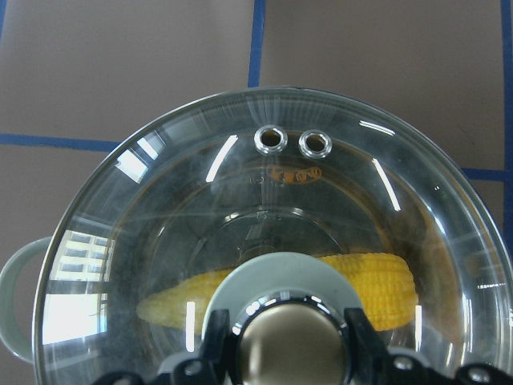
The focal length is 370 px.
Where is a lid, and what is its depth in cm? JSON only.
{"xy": [237, 176], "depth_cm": 21.4}
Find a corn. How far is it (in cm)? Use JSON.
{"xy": [380, 277], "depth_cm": 21.6}
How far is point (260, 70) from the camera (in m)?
0.34
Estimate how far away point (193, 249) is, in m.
0.22
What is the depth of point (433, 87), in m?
0.34
